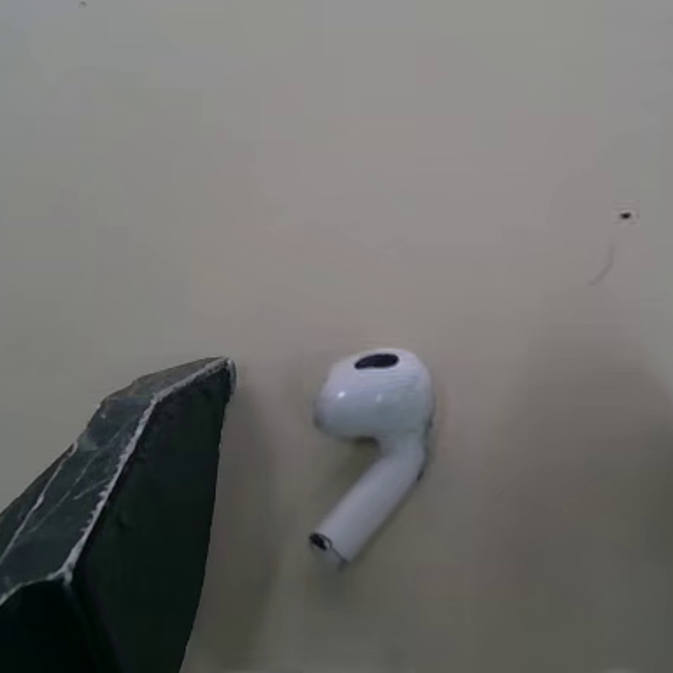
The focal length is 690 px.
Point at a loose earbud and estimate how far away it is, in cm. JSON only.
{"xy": [370, 414], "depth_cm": 9.5}
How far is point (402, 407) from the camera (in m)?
0.096
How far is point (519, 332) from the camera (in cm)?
11.1
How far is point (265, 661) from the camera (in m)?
0.090
